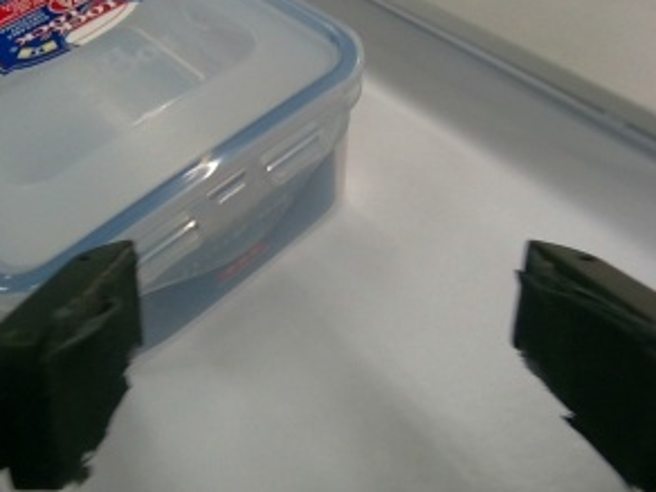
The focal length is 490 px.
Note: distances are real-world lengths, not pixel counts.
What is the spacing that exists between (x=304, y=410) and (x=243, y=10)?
13.2cm

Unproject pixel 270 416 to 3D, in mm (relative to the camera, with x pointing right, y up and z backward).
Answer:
(-18, -54, -154)

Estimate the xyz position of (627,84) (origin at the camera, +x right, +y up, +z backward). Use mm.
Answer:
(121, 66, -208)

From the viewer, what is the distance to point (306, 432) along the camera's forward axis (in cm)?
15.2

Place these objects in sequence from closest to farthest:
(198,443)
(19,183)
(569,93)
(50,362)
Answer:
(50,362), (19,183), (198,443), (569,93)

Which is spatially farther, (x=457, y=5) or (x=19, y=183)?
(x=457, y=5)

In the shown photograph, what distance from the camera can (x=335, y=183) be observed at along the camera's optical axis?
0.197m

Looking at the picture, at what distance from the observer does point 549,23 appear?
23.1 centimetres

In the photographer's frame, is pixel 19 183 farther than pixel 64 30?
No

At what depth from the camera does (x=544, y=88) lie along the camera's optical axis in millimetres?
225

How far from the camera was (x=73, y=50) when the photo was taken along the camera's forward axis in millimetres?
149

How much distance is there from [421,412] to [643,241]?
0.105 m

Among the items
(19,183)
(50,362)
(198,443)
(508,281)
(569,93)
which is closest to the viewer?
(50,362)

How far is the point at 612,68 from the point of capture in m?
0.214

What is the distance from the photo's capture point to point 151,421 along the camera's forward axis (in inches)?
6.04

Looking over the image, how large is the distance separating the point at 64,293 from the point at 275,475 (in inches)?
3.94

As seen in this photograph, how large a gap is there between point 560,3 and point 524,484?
8.38 inches

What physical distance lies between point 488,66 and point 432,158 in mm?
65

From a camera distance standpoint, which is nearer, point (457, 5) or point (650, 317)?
point (650, 317)

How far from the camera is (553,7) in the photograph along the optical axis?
0.777 ft

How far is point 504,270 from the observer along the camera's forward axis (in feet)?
0.594

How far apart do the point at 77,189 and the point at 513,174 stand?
16.3cm

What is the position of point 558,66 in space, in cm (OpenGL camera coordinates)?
(9.8, 7.7, -21.5)
